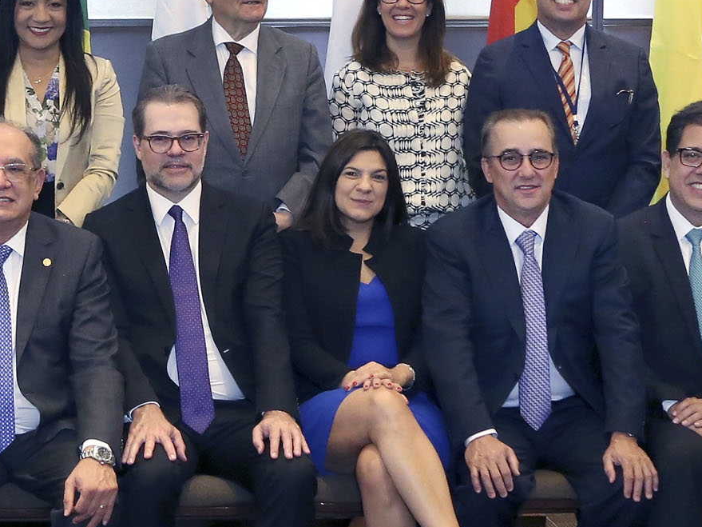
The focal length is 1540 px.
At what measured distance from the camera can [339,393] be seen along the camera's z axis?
363 centimetres

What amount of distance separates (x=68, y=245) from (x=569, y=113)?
5.26ft

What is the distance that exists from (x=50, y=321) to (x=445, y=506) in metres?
0.94

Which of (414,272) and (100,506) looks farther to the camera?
(414,272)

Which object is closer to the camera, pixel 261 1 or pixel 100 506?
pixel 100 506

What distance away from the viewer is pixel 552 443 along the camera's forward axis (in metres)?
3.71

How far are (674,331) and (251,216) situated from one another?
3.38 feet

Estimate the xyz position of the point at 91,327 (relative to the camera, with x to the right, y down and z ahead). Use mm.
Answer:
(-578, 144, 3412)

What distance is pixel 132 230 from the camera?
3.59 meters

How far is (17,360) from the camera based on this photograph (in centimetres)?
336

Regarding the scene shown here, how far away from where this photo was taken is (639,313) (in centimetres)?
386

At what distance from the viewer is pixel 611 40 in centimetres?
447

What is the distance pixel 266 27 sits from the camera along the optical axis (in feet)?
14.4

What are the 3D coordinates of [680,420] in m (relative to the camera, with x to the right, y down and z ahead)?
(0.74, 0.36, 3.75)

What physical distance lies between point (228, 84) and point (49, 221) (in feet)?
3.21

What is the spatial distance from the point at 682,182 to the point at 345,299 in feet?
2.81

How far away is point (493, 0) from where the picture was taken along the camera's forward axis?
18.0ft

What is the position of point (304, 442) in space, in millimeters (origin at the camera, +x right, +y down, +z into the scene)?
(-106, 393, 3425)

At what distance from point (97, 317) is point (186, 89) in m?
0.70

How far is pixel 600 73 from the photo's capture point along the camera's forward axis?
442cm

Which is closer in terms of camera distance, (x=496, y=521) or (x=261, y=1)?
(x=496, y=521)
